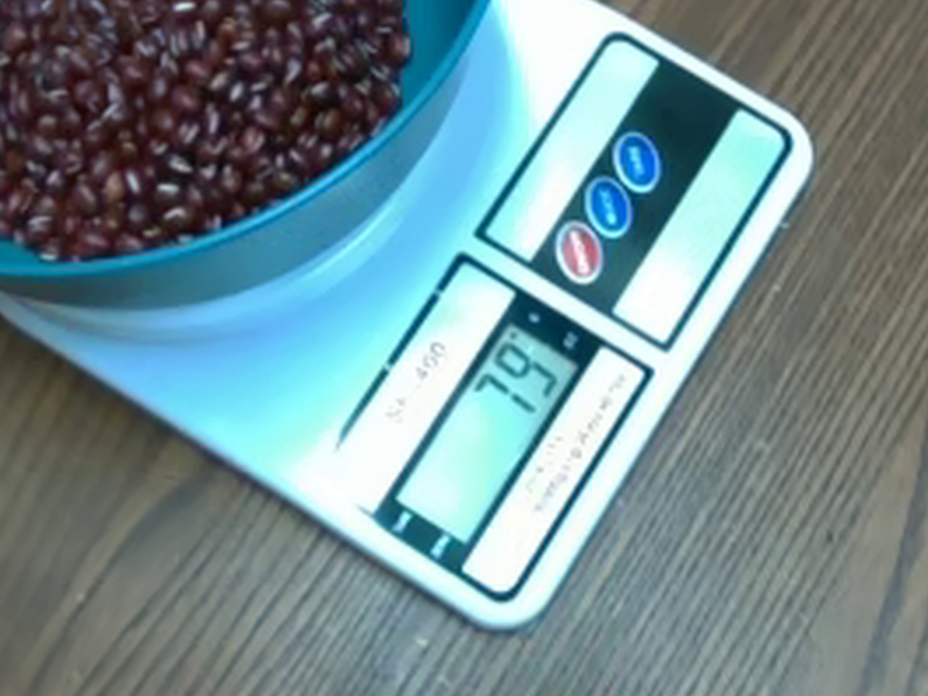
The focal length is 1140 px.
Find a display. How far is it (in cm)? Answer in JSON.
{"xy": [516, 389], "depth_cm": 27.6}
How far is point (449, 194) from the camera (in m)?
0.285
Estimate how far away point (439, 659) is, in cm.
27.9
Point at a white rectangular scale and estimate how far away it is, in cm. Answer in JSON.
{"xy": [428, 382], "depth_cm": 27.6}
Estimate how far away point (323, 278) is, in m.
0.269
